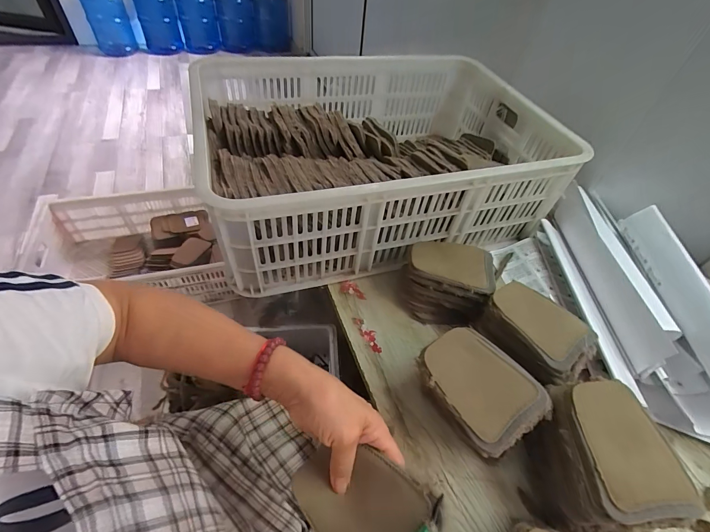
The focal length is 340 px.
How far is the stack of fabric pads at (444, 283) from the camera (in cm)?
54.1
